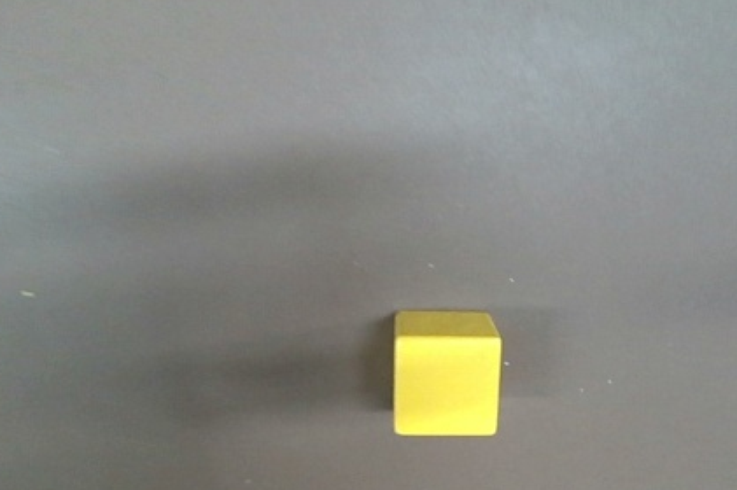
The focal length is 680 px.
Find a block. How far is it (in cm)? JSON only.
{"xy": [447, 375], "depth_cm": 32.9}
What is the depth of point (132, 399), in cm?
37.6
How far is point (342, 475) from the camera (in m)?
0.391
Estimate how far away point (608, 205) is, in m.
0.359
